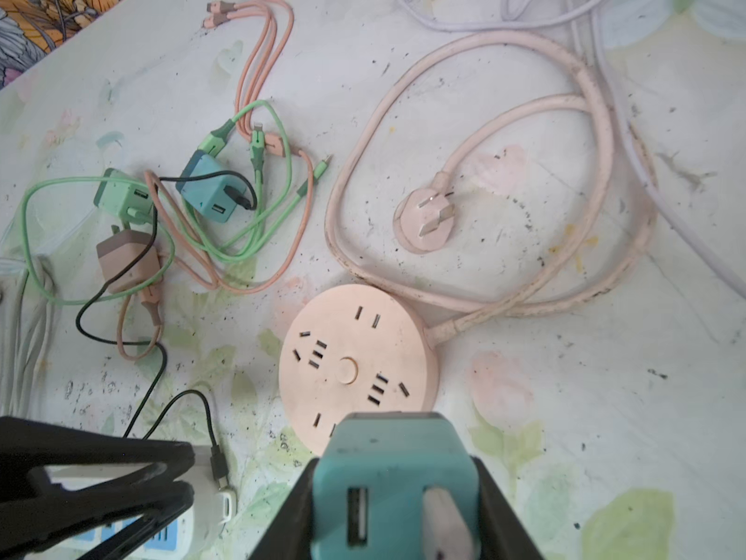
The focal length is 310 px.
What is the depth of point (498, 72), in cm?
21.4
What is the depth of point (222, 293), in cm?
27.3
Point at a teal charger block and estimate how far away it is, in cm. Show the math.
Pixel: (393, 453)
Opposite edges: (312, 486), (479, 486)
Span in the image = 479 - 312 = 167 px
True span ≈ 3.9 cm
Depth = focal length × true span / span in the image = 310 × 3.9 / 167 = 7.2 cm
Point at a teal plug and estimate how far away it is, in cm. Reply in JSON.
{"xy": [122, 199], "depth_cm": 30.1}
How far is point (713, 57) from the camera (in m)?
0.172
